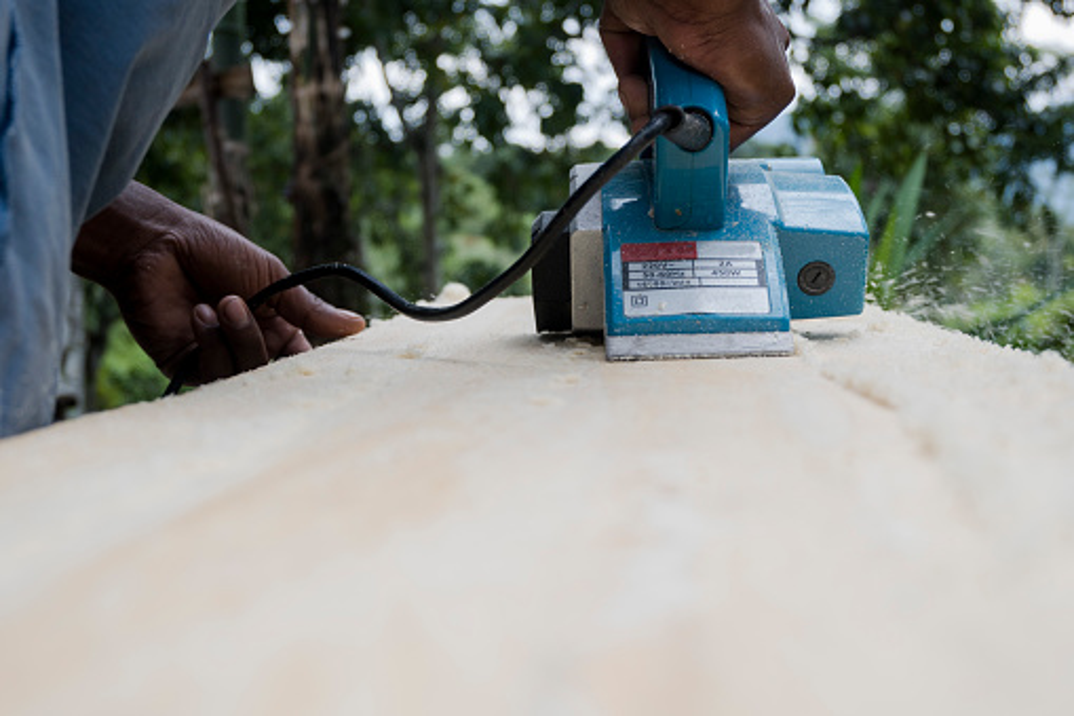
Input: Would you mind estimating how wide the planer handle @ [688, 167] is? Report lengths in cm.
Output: 3.6
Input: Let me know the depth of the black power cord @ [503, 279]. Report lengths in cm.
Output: 58.8
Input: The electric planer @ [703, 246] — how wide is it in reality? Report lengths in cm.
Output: 16.3
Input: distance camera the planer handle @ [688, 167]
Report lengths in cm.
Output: 60.8
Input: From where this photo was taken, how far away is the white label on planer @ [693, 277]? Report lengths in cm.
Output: 60.8
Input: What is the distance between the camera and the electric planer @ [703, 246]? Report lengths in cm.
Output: 61.8
